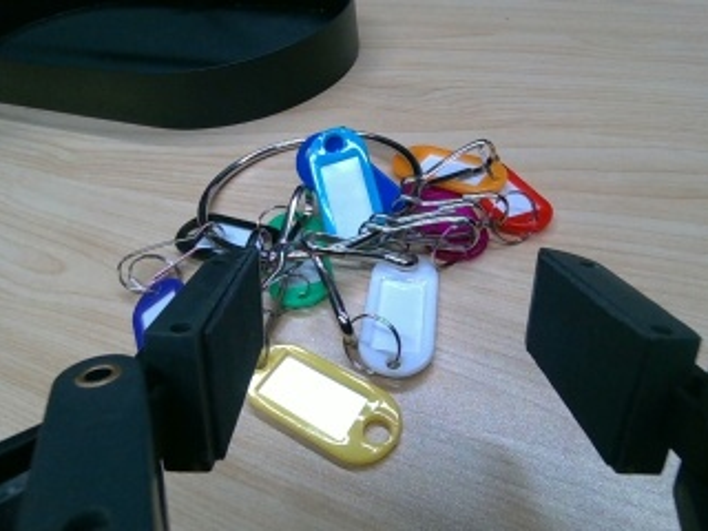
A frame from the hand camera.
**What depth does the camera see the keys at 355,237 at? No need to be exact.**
~0.16 m

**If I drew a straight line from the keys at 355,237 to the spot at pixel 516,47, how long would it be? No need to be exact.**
~0.18 m

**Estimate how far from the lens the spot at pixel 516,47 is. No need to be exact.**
~0.26 m

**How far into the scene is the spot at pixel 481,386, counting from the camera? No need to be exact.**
~0.13 m

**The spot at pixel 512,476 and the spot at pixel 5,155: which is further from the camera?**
The spot at pixel 5,155

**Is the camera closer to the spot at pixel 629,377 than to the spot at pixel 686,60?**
Yep

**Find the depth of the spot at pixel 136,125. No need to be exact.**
~0.25 m

